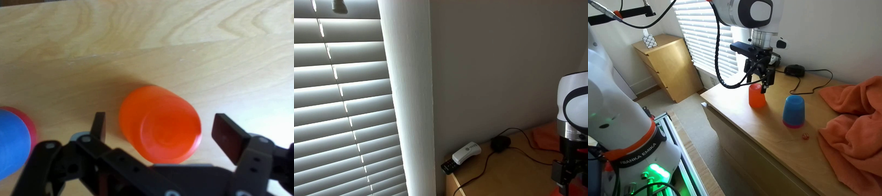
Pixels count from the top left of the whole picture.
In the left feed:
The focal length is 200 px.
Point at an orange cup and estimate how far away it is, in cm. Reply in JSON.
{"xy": [160, 127], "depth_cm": 15.3}
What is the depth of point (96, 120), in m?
0.139
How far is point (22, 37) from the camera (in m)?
0.230
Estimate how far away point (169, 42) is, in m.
0.234
